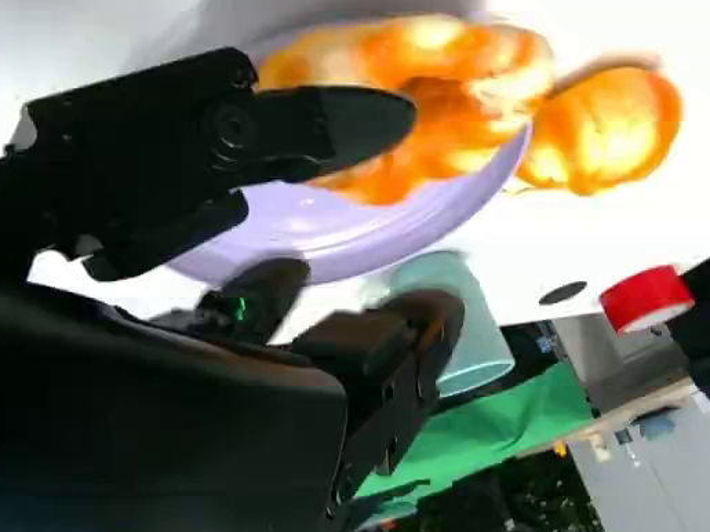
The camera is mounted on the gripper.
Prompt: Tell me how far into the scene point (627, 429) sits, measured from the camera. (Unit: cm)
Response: Roughly 231.1 cm.

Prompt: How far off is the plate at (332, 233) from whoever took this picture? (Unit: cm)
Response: Maybe 31.8 cm.

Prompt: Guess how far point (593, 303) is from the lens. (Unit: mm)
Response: Somewhere near 712 mm.

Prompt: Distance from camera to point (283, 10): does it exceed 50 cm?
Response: No

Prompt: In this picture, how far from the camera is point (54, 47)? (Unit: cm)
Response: I'd estimate 18.2 cm.

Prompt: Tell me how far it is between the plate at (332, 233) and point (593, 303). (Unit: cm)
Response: Somewhere around 51.8 cm.

